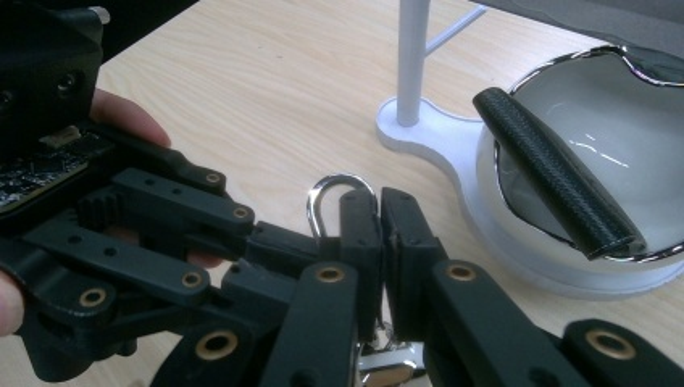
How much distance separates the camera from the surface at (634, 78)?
In this image, the depth of the surface at (634, 78) is roughly 20.6 cm.
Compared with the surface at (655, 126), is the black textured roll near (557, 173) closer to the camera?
Yes.
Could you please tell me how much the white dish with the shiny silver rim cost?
I'm sorry, but the photo can't show what the dish cost.
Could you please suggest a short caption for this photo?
Robot grippers at a wooden table
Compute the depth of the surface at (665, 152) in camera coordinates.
The distance between the lens and the surface at (665, 152) is 22.1 cm.
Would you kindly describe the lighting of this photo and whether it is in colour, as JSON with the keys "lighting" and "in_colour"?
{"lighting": "bright enough to see the objects clearly", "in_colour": true}
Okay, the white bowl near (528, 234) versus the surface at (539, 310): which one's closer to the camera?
Measured from the camera, the closer of the white bowl near (528, 234) and the surface at (539, 310) is the white bowl near (528, 234).
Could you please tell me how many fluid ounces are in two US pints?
32 US fluid ounces
